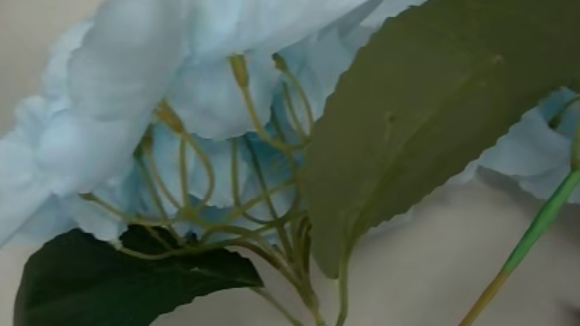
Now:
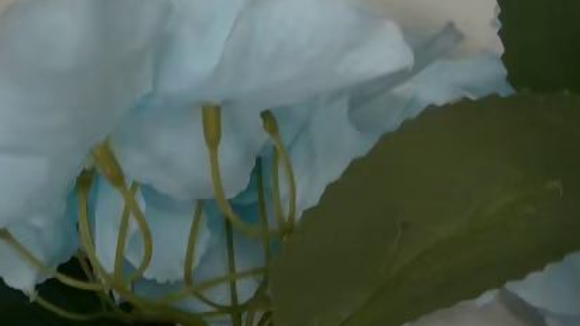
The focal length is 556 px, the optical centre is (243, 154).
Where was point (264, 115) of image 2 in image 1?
[275, 57]
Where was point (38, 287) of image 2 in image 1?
[121, 237]
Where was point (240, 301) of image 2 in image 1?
[280, 215]
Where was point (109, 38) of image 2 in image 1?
[166, 15]
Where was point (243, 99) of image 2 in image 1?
[259, 46]
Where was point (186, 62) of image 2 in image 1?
[214, 26]
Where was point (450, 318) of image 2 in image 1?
[445, 202]
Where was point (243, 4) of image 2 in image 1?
out of view
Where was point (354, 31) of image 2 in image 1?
out of view
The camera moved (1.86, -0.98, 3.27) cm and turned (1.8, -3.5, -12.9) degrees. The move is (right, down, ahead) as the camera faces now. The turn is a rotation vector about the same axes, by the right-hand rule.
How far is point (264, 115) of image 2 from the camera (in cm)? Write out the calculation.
Same point in image 1: (275, 57)
Lens distortion: small
Without the rotation = (275, 57) rotated by (-1.8, 3.5, 12.9) degrees = (328, 88)
Parallax in x = 328 - 264 = 64 px
Pixels from centre = 328 - 243 = 85 px
Depth = (focal length * move right - pixels from centre * move ahead) / parallax = (556 * 1.86 - 85 * 3.27) / 64 = (1034.16 - 277.95) / 64 = 756.21 / 64 = 11.8 cm
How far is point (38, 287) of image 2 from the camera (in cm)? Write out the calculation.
Same point in image 1: (121, 237)
Lens distortion: small
Without the rotation = (121, 237) rotated by (-1.8, 3.5, 12.9) degrees = (138, 228)
Parallax in x = 138 - 38 = 100 px
Pixels from centre = 138 - 243 = -105 px
Depth = (focal length * move right - pixels from centre * move ahead) / parallax = (556 * 1.86 - (-105) * 3.27) / 100 = (1034.16 - (-343.35)) / 100 = 1377.51 / 100 = 13.8 cm
